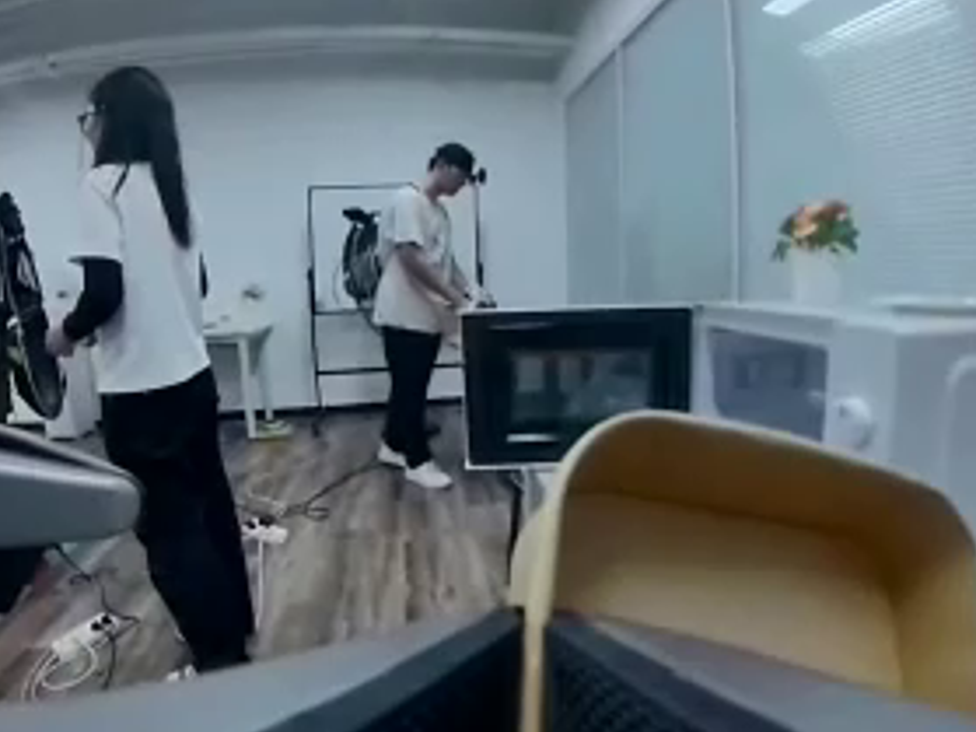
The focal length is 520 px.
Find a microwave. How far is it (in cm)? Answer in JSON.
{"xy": [543, 376], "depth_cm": 79.4}
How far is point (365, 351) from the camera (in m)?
3.742
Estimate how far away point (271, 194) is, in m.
3.436
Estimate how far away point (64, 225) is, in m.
3.043
